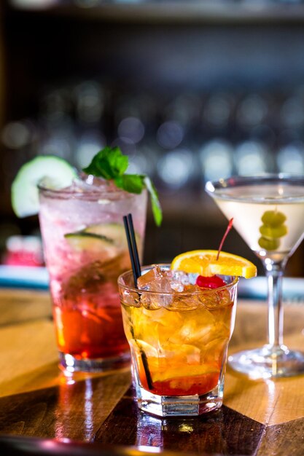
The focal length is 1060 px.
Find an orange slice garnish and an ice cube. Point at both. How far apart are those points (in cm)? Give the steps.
Orange slice garnish: at (213, 264), depth ≈ 76.8 cm
Ice cube: at (154, 280), depth ≈ 75.4 cm
Offset in the image plane ≈ 4.4 cm
Depth offset = 76.8 - 75.4 = 1.4 cm
Total distance = √(offset in the image plane² + depth offset²) = √(4.4² + 1.4²) = 4.6 cm
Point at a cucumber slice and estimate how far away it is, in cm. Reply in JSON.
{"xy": [35, 176], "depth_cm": 86.8}
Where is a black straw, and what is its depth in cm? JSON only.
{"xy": [136, 274], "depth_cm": 77.8}
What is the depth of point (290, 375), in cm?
82.9
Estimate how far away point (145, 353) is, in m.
0.753
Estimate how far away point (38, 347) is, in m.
0.893
